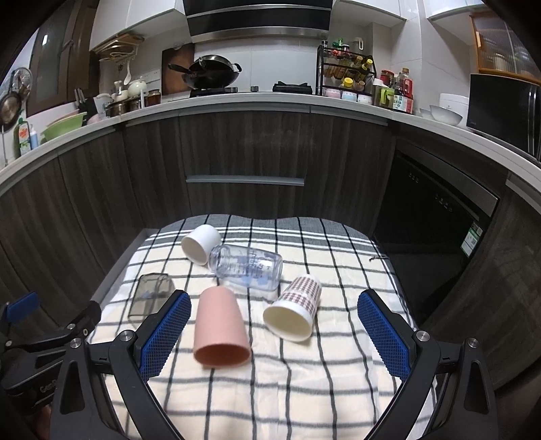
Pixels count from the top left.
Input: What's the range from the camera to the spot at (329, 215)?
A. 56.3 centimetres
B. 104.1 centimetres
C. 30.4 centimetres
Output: B
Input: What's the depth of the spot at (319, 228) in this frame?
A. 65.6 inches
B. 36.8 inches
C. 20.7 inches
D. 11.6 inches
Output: C
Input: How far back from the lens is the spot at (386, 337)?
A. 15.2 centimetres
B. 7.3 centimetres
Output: B
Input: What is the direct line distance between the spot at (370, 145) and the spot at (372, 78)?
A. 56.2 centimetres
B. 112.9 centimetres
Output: A
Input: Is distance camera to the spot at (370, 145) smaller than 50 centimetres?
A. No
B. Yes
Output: A
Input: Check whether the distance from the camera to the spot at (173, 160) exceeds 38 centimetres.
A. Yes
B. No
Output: A
